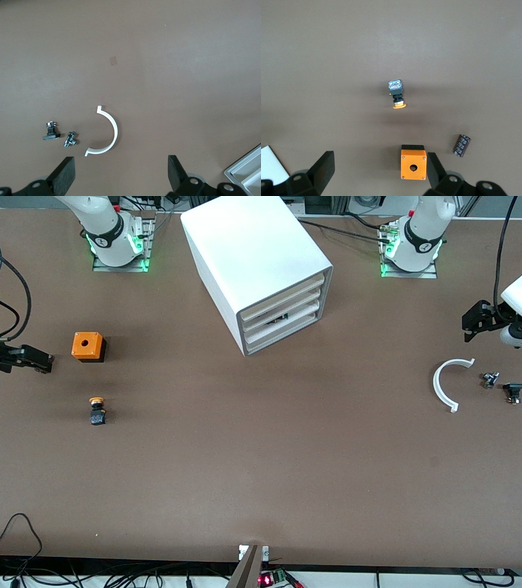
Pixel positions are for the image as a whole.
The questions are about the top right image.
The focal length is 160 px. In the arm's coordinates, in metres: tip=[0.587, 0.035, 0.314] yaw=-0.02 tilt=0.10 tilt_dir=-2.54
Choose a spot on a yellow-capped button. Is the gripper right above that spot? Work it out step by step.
Yellow-capped button: pixel (396, 96)
Where the gripper would land: (395, 102)
Gap right in the picture ≈ 0.004 m
Gap up in the picture ≈ 0.017 m
Picture right, in the arm's axes = (cos(yaw), sin(yaw)) = (cos(-0.02), sin(-0.02)) = (1.000, -0.020)
Picture up, in the arm's axes = (-sin(yaw), cos(yaw)) = (0.020, 1.000)
Move = gap right * picture right + gap up * picture up = 0.004 * (1.000, -0.020) + 0.017 * (0.020, 1.000) = (0.004, 0.017) m
Target = tip + move = (0.587, 0.035) + (0.004, 0.017) = (0.591, 0.052) m
Distance to move = sqrt(0.004^2 + 0.017^2) = 0.017 m
Lined up (within 0.02 m)? 0.017 < 0.02, so yes
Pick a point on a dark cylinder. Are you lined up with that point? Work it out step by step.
Dark cylinder: pixel (462, 145)
Where the gripper would land: (395, 102)
Gap right in the picture ≈ 0.196 m
Gap up in the picture ≈ -0.132 m
Picture right, in the arm's axes = (cos(yaw), sin(yaw)) = (cos(-0.02), sin(-0.02)) = (1.000, -0.020)
Picture up, in the arm's axes = (-sin(yaw), cos(yaw)) = (0.020, 1.000)
Move = gap right * picture right + gap up * picture up = 0.196 * (1.000, -0.020) + (-0.132) * (0.020, 1.000) = (0.193, -0.136) m
Target = tip + move = (0.587, 0.035) + (0.193, -0.136) = (0.780, -0.101) m
Distance to move = sqrt(0.193^2 + (-0.136)^2) = 0.236 m
Lined up (within 0.02 m)? 0.236 >= 0.02, so no
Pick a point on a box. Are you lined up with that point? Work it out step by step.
Box: pixel (413, 164)
Where the gripper would land: (395, 102)
Gap right in the picture ≈ 0.052 m
Gap up in the picture ≈ -0.181 m
Picture right, in the arm's axes = (cos(yaw), sin(yaw)) = (cos(-0.02), sin(-0.02)) = (1.000, -0.020)
Picture up, in the arm's axes = (-sin(yaw), cos(yaw)) = (0.020, 1.000)
Move = gap right * picture right + gap up * picture up = 0.052 * (1.000, -0.020) + (-0.181) * (0.020, 1.000) = (0.048, -0.182) m
Target = tip + move = (0.587, 0.035) + (0.048, -0.182) = (0.635, -0.147) m
Distance to move = sqrt(0.048^2 + (-0.182)^2) = 0.188 m
Lined up (within 0.02 m)? 0.188 >= 0.02, so no
